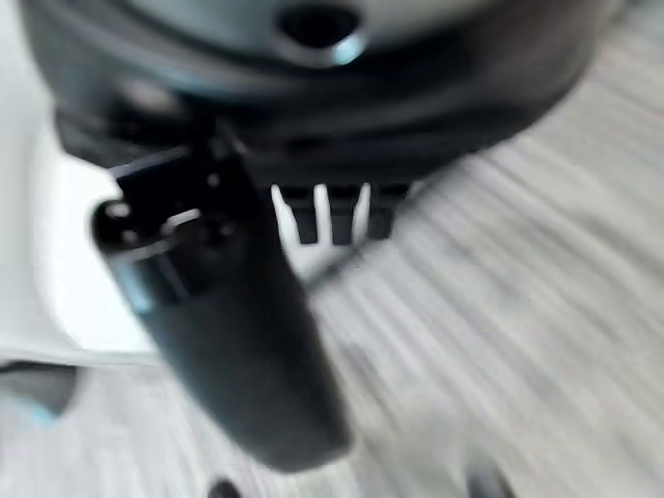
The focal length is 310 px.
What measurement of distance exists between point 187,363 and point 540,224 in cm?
66.4

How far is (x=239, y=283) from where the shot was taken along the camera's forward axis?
6.1cm

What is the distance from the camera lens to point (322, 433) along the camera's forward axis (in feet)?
0.29

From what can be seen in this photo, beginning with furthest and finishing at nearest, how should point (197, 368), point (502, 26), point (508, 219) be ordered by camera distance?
point (508, 219)
point (197, 368)
point (502, 26)

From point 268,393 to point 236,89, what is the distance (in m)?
0.06

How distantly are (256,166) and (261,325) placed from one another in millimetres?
33

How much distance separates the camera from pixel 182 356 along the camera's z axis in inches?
2.48

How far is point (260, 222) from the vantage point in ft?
0.22

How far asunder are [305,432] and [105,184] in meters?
0.41

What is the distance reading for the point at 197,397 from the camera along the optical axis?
0.07m

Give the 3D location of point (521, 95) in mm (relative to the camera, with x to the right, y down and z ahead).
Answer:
(32, -28, 54)

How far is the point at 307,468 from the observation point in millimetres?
94

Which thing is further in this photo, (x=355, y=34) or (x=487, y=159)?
(x=487, y=159)

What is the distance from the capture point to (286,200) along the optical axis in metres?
0.12

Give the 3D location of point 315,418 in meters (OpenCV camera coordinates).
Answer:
(-0.004, 0.044, 0.087)

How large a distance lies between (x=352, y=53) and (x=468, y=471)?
61.7cm

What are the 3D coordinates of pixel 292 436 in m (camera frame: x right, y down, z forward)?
(-0.010, 0.047, 0.084)

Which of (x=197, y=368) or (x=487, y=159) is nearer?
(x=197, y=368)

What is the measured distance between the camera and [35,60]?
0.05m

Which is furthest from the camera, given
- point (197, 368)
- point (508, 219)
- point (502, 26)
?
point (508, 219)

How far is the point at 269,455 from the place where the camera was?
0.09 meters

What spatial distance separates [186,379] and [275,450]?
35 mm

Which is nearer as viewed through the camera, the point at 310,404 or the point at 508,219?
the point at 310,404
